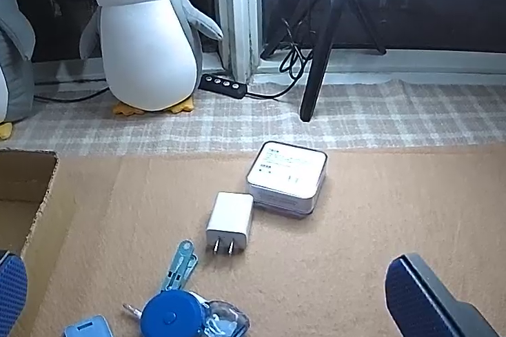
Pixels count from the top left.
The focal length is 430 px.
In image coordinates, must the white charger plug move up or down to reach the blue round tape measure?
A) down
B) up
A) down
Fingers open to 7 cm. Is the white charger plug narrow enough for them?
A) No
B) Yes
B) Yes
Camera stays still; the blue round tape measure moves. Right or left to be horizontally centred?
A) left
B) right
B) right
